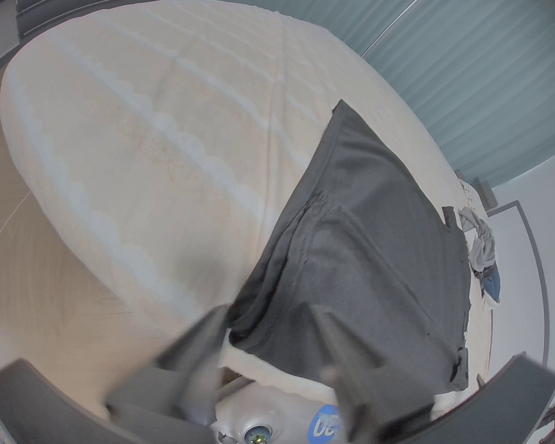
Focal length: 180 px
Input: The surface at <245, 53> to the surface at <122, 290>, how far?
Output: I'd say 303 mm.
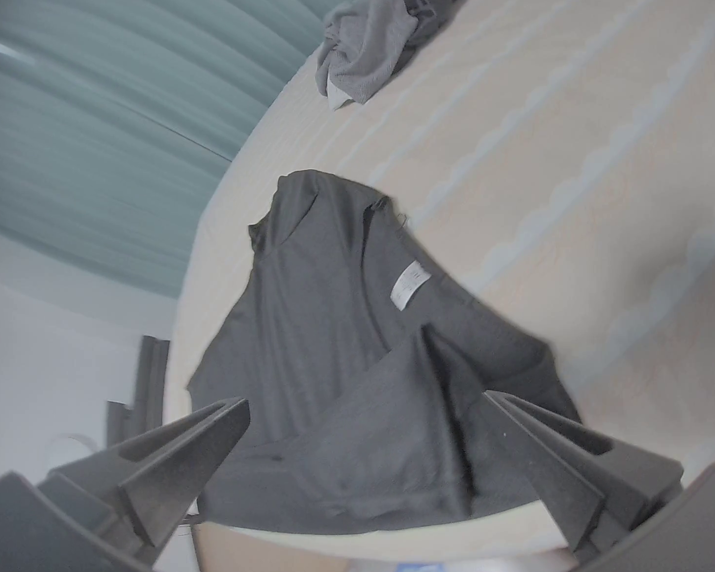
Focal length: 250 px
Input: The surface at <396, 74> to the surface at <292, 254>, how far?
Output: I'd say 289 mm.
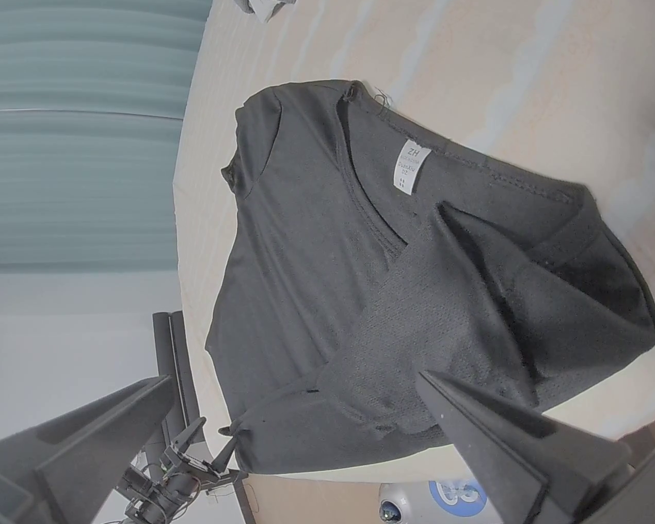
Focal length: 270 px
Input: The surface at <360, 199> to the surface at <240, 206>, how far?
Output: I'd say 238 mm.
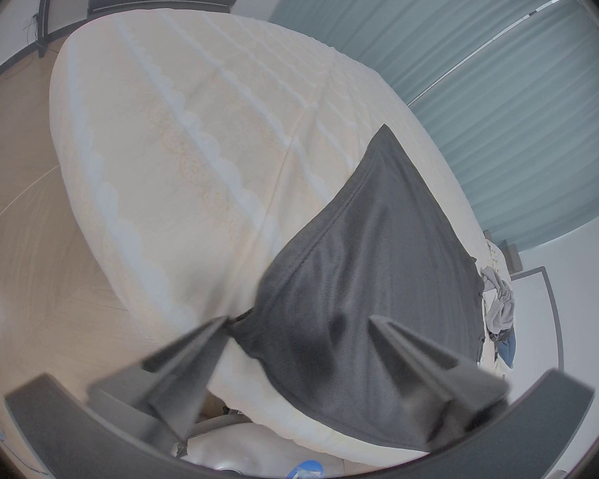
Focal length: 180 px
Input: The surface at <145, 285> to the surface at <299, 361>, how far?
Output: I'd say 98 mm.
